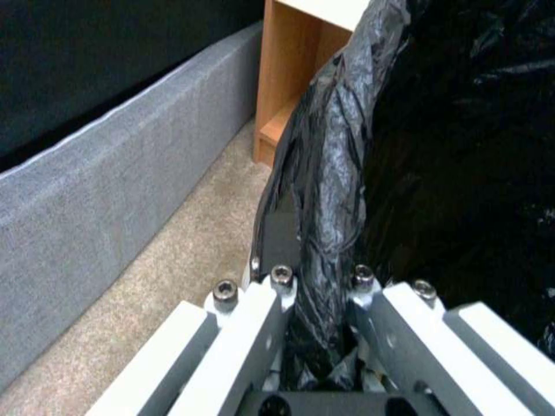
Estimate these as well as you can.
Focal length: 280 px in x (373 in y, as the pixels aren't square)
Q1. What is the distance between the camera and the point at x=118, y=316, in inches? Round it. Answer in a sentence.
A1. The point at x=118, y=316 is at a depth of 17in.

Q2. From this vantage point, how far off is the black bag at x=336, y=191, in inches? Round it. Answer in a sentence.
A2. Relative to the camera, the black bag at x=336, y=191 sits at a depth of 4in.

Q3. Does the point at x=92, y=239 or the point at x=234, y=181 sit farther from the camera? Answer in a sentence.
A3. Between the point at x=92, y=239 and the point at x=234, y=181, the object deeper in the scene is the point at x=234, y=181.

Q4. Quick one: depth of the point at x=21, y=289, in inches? Round it. Answer in a sentence.
A4. The point at x=21, y=289 sits 13in from the camera.

Q5. Tell me how far into the scene the point at x=29, y=379 sits, measured from the camera. Give it in inches. Round it. Answer in a sentence.
A5. The distance between the lens and the point at x=29, y=379 is 14in.

Q6. how far between the point at x=92, y=239 and the point at x=269, y=304
Give it in inches. Round it. Answer in a sentence.
A6. The distance of the point at x=92, y=239 from the point at x=269, y=304 is about 15in.

Q7. Please tell me the depth of the point at x=414, y=351 as seen from the camera. Give it in inches. Round it. Answer in a sentence.
A7. Judging by eye, the point at x=414, y=351 is 3in from the camera.

Q8. So how far away from us is the point at x=269, y=304 in this picture, in inches? Round it. Answer in a sentence.
A8. From the lens, the point at x=269, y=304 is about 3in away.

